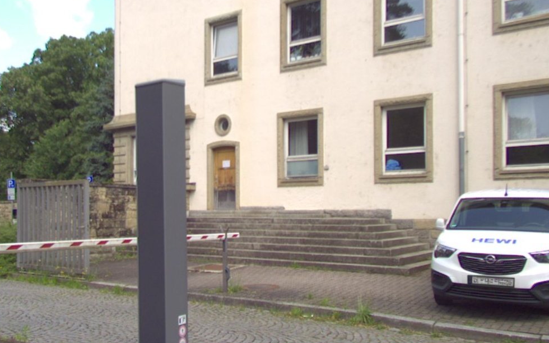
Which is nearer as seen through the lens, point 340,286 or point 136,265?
point 340,286

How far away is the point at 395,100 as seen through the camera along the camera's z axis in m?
16.0

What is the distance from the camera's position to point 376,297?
977 cm

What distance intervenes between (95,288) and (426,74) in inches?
396

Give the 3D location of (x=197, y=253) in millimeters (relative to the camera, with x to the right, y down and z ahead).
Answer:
(-2095, 2150, 15020)

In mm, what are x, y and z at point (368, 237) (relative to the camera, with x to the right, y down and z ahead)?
(2166, 1530, 13629)

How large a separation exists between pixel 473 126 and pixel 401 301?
22.9ft

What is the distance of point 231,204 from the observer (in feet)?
61.1

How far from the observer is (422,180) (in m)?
15.5

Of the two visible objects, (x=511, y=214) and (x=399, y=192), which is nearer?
(x=511, y=214)

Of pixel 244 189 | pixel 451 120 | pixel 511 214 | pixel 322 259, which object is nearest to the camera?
pixel 511 214

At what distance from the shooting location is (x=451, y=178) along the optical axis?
15.2 metres

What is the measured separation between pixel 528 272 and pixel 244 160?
11.3 m

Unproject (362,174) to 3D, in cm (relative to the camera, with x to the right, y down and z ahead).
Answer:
(239, 11, 1638)

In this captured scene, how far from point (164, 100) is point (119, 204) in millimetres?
13209

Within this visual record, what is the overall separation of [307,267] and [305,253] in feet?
1.52

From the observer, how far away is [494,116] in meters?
14.8

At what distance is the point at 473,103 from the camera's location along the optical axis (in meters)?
15.1

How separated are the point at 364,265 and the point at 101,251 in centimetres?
765

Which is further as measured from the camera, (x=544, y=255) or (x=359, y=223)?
(x=359, y=223)

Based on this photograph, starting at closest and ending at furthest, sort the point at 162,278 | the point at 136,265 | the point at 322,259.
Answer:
the point at 162,278, the point at 322,259, the point at 136,265

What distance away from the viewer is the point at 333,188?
55.0 feet

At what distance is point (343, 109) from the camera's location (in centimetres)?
1679
